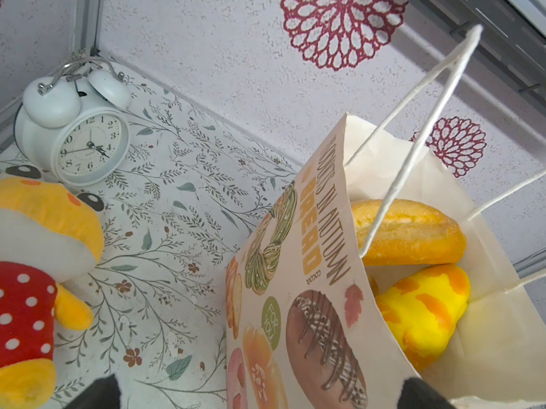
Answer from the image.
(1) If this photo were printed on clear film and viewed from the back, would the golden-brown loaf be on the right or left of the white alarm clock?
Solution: Left
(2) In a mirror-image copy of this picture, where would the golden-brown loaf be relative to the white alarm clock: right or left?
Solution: Left
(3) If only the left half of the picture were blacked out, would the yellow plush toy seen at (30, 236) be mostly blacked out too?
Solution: Yes
